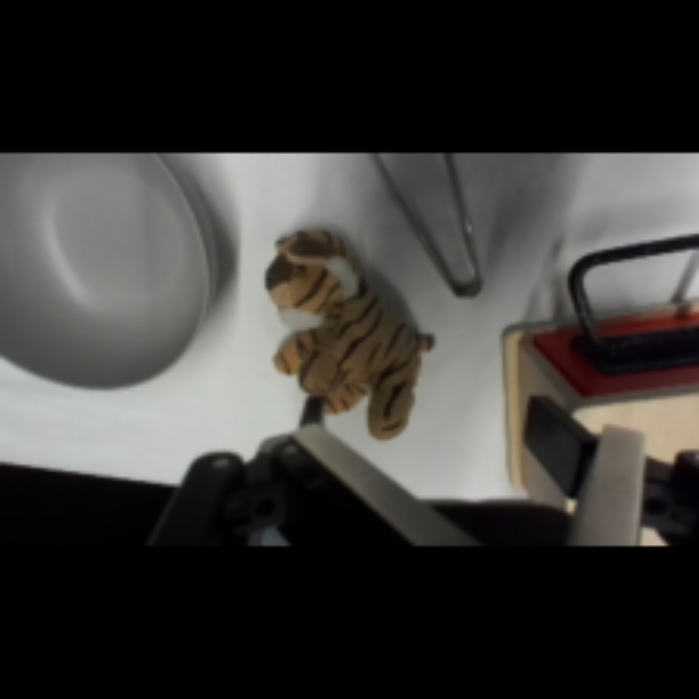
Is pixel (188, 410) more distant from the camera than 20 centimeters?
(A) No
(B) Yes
(B) Yes
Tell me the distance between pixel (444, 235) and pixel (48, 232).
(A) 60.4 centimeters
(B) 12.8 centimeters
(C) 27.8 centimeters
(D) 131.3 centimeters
(C) 27.8 centimeters
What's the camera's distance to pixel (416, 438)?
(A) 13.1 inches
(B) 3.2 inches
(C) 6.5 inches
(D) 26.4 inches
(A) 13.1 inches
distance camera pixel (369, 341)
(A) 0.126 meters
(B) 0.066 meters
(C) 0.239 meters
(C) 0.239 meters
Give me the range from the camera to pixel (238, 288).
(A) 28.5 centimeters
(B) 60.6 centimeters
(A) 28.5 centimeters
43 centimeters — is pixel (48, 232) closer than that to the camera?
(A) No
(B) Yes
(B) Yes
